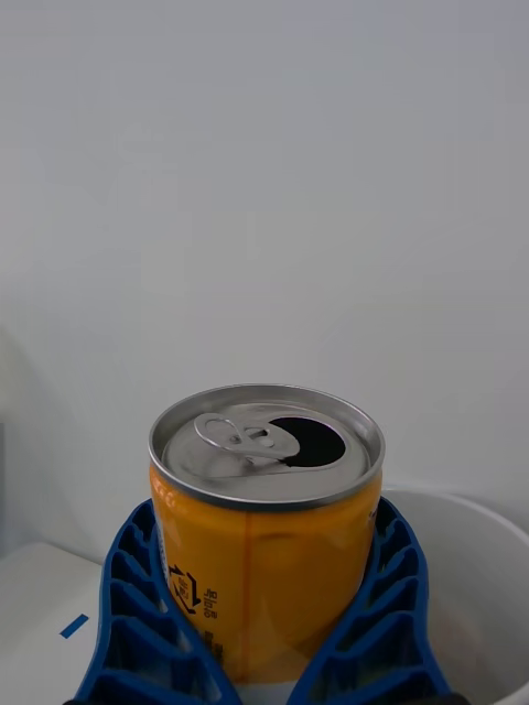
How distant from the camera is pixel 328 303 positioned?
14.60 inches

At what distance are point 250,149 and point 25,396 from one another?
0.545 m

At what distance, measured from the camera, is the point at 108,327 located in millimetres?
539

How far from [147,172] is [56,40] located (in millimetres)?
188

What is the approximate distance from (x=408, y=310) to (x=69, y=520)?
2.193ft

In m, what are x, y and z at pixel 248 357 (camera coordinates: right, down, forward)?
(-0.014, 0.004, 0.434)

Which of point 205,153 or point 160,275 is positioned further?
point 160,275

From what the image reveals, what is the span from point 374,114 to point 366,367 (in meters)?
0.195

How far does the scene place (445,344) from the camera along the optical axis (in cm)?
32.7

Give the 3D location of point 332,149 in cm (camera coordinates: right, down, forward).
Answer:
(5.4, -15.9, 33.5)

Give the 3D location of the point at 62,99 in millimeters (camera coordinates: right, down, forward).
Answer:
(-227, -288, 484)

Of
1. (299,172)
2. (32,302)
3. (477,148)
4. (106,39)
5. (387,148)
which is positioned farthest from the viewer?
(32,302)

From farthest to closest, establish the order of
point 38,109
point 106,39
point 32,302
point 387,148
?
1. point 32,302
2. point 38,109
3. point 106,39
4. point 387,148

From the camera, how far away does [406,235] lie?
32.3 cm

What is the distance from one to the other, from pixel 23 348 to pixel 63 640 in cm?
41.0

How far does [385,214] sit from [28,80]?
1.521ft

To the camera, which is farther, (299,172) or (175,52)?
(175,52)

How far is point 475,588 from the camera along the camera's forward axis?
12.71 inches

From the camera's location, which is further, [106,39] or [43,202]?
[43,202]

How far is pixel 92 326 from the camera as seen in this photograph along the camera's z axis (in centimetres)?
55.5

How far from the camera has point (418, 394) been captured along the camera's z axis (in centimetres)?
35.0

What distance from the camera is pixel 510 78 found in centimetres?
26.6

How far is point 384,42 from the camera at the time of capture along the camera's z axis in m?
0.296
